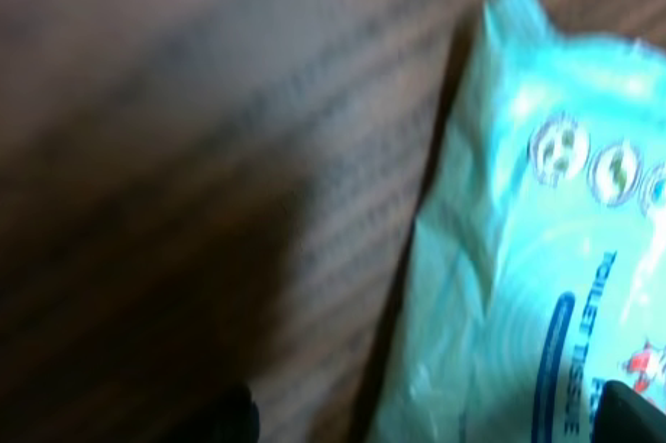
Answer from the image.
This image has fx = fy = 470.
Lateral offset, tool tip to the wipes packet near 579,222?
3.8 centimetres right.

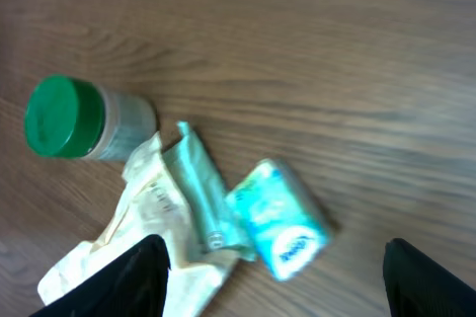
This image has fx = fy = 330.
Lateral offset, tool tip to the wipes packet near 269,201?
1.0 centimetres left.

